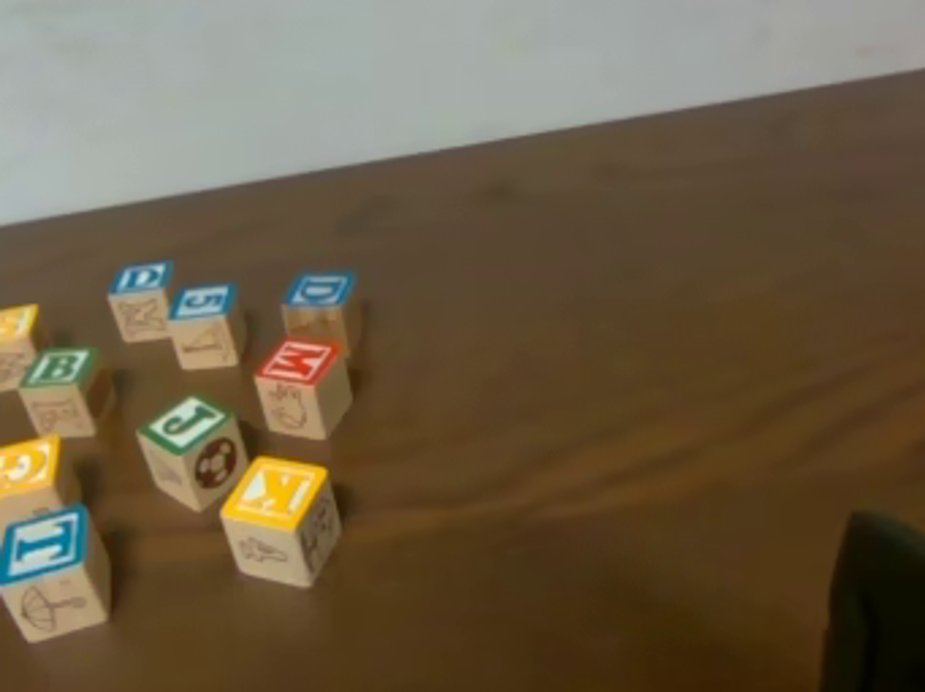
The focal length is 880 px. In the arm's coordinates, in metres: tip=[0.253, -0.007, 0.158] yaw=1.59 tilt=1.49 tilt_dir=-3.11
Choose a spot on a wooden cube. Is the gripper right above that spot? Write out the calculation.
Wooden cube: pixel (52, 576)
Spot straight below the gripper: below the picture
Gap right in the picture ≈ -0.128 m
Gap up in the picture ≈ 0.142 m
Picture right, in the arm's axes = (cos(yaw), sin(yaw)) = (cos(1.59), sin(1.59)) = (-0.019, 1.000)
Picture up, in the arm's axes = (-sin(yaw), cos(yaw)) = (-1.000, -0.019)
Move = gap right × picture right + gap up × picture up = -0.128 × (-0.019, 1.000) + 0.142 × (-1.000, -0.019) = (-0.140, -0.131) m
Target = tip + move = (0.253, -0.007) + (-0.140, -0.131) = (0.113, -0.138) m
Length of the move = √((-0.140)² + (-0.131)²) = 0.192 m
Lined up (within 0.02 m)? 0.192 ≥ 0.02, so no
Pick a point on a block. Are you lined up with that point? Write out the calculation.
Block: pixel (280, 508)
Spot straight below the gripper: below the picture
Gap right in the picture ≈ -0.052 m
Gap up in the picture ≈ 0.161 m
Picture right, in the arm's axes = (cos(yaw), sin(yaw)) = (cos(1.59), sin(1.59)) = (-0.019, 1.000)
Picture up, in the arm's axes = (-sin(yaw), cos(yaw)) = (-1.000, -0.019)
Move = gap right × picture right + gap up × picture up = -0.052 × (-0.019, 1.000) + 0.161 × (-1.000, -0.019) = (-0.160, -0.055) m
Target = tip + move = (0.253, -0.007) + (-0.160, -0.055) = (0.093, -0.062) m
Length of the move = √((-0.160)² + (-0.055)²) = 0.169 m
Lined up (within 0.02 m)? 0.169 ≥ 0.02, so no
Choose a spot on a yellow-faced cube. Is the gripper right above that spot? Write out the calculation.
Yellow-faced cube: pixel (9, 335)
Spot straight below the gripper: below the picture
Gap right in the picture ≈ -0.200 m
Gap up in the picture ≈ 0.300 m
Picture right, in the arm's axes = (cos(yaw), sin(yaw)) = (cos(1.59), sin(1.59)) = (-0.019, 1.000)
Picture up, in the arm's axes = (-sin(yaw), cos(yaw)) = (-1.000, -0.019)
Move = gap right × picture right + gap up × picture up = -0.200 × (-0.019, 1.000) + 0.300 × (-1.000, -0.019) = (-0.296, -0.206) m
Target = tip + move = (0.253, -0.007) + (-0.296, -0.206) = (-0.043, -0.213) m
Length of the move = √((-0.296)² + (-0.206)²) = 0.361 m
Lined up (within 0.02 m)? 0.361 ≥ 0.02, so no
